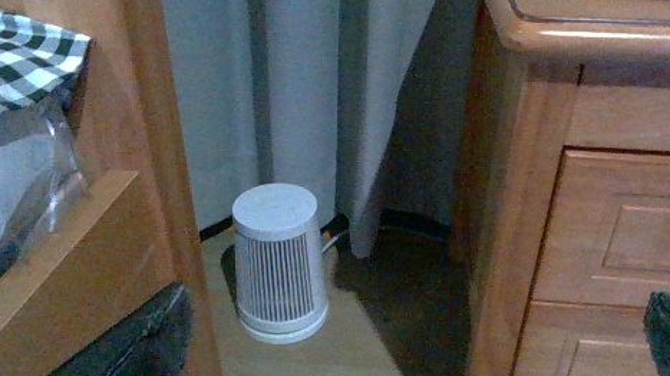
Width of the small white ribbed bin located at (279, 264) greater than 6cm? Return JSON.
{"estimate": true}
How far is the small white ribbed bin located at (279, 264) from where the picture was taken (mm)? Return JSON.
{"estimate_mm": 728}
